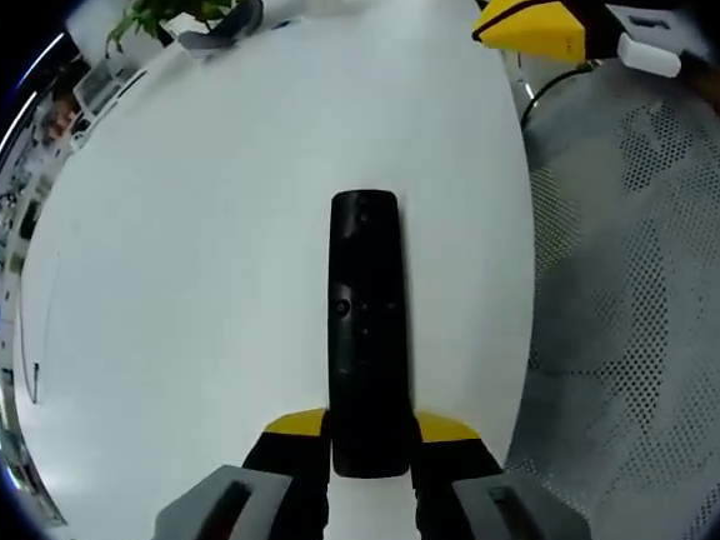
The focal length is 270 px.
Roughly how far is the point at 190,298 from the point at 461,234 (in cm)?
18.0

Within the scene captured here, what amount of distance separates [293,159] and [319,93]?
9.1cm

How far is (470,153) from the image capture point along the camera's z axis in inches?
6.63

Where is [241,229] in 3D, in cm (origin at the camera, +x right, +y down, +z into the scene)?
(-8.0, -2.8, 16.4)

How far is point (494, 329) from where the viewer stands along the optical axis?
0.421 ft

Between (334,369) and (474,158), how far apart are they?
6.55 inches

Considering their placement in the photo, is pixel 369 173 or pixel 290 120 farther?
pixel 290 120

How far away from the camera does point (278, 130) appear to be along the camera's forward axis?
0.194 meters

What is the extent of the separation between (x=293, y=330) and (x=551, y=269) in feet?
0.545

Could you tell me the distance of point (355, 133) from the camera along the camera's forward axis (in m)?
0.183

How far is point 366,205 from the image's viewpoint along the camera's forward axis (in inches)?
5.20

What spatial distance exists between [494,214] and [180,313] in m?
0.218

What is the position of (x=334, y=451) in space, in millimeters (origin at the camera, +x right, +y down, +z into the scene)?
(-13, 84, 102)

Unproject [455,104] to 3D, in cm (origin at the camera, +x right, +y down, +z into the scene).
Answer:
(8.1, -14.8, 18.9)

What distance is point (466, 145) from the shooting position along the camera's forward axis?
17.1 cm

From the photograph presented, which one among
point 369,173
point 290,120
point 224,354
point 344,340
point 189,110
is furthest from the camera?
point 189,110

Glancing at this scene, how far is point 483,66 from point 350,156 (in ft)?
0.720

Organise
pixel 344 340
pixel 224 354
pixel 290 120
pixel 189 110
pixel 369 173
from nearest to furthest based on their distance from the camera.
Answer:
1. pixel 344 340
2. pixel 224 354
3. pixel 369 173
4. pixel 290 120
5. pixel 189 110

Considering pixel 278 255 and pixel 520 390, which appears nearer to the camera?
pixel 520 390

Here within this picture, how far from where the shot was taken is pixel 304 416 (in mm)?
93

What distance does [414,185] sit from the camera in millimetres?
162

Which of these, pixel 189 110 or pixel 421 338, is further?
pixel 189 110

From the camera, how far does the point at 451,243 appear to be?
0.147m
